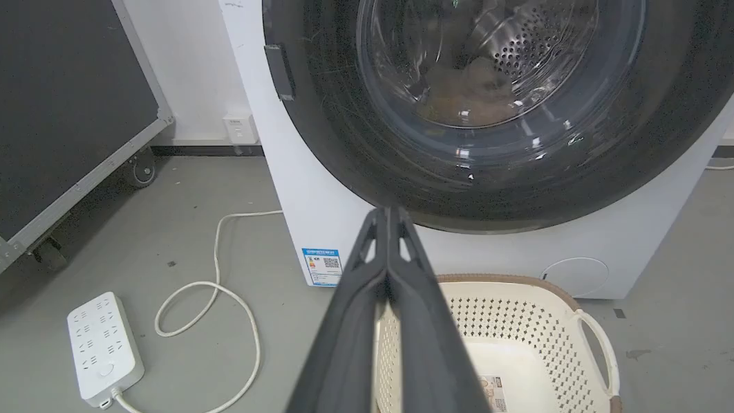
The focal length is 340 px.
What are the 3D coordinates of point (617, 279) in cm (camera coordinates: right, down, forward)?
(46.2, 13.3, 56.8)

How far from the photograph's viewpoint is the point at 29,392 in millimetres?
629

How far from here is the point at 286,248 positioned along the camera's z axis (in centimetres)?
84.4

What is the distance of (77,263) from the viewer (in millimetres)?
891

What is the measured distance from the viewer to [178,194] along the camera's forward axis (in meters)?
1.08

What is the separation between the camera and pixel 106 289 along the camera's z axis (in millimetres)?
810

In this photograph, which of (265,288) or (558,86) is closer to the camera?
(558,86)

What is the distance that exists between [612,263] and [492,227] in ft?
0.89

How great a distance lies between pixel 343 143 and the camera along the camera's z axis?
0.46 meters

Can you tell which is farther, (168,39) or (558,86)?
(168,39)

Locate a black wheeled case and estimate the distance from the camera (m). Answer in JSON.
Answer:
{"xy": [49, 94], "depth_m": 0.794}

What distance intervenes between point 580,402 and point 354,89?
52.9 cm

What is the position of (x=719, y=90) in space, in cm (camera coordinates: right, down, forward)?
(37.1, -12.4, 31.2)

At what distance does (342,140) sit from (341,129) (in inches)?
0.54

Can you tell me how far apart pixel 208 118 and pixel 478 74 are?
3.340 ft

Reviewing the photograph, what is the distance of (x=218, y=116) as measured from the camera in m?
1.17

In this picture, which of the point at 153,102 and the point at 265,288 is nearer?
the point at 265,288

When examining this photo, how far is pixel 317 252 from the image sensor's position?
64.0cm
